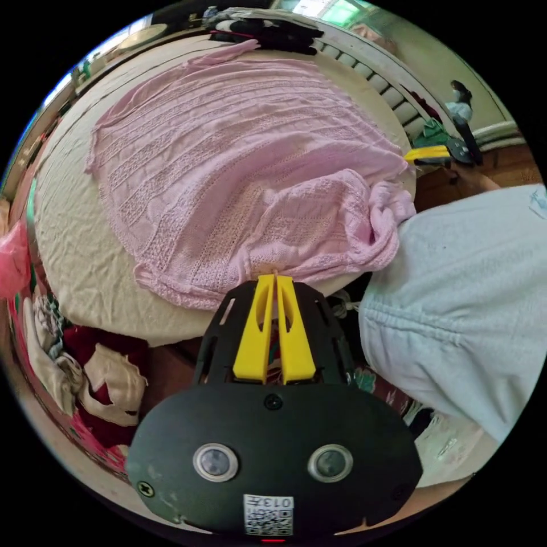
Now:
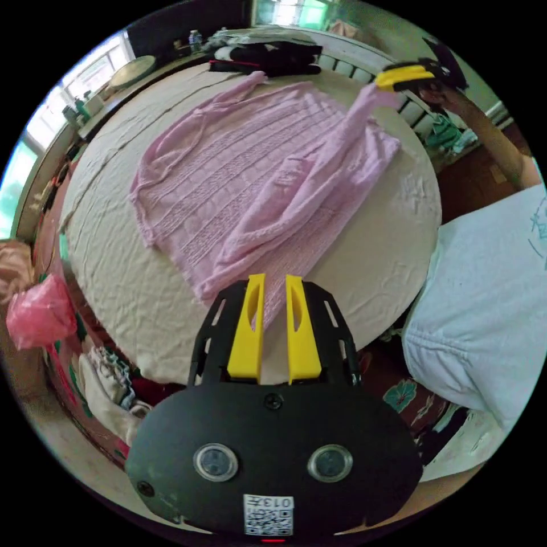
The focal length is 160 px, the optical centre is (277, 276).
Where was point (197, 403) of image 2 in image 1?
on the gripper
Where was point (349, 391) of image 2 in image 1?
on the gripper
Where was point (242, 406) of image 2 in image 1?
on the gripper
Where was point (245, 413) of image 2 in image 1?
on the gripper
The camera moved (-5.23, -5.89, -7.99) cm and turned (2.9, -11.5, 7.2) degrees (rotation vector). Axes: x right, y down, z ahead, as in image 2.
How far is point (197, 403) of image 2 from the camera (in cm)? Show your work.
In image 1: it moves with the camera, so can't triangulate
Estimated depth ≈ 4.2 cm
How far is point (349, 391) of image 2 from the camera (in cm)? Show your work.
In image 1: it moves with the camera, so can't triangulate
Estimated depth ≈ 4.8 cm
